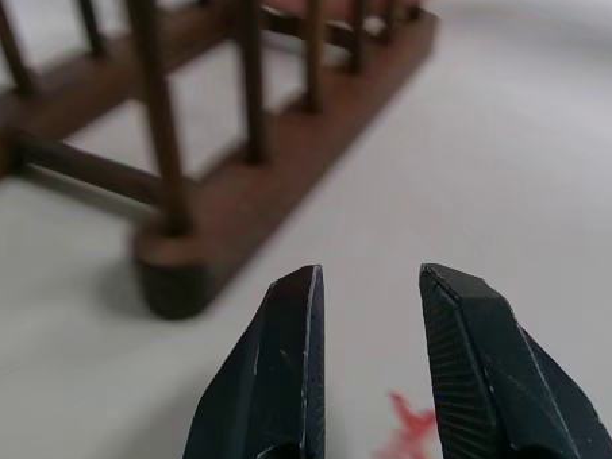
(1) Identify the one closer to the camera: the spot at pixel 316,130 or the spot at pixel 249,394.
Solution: The spot at pixel 249,394
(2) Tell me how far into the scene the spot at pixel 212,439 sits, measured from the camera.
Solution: 6.4 centimeters
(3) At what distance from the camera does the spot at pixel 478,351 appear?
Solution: 6.9 centimeters
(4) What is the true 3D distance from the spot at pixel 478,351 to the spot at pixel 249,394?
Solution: 3.0 centimeters
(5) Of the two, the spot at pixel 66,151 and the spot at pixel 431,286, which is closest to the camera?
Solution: The spot at pixel 431,286
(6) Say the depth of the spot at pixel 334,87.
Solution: 21.5 centimeters
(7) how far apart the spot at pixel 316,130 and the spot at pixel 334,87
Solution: 3.4 centimeters
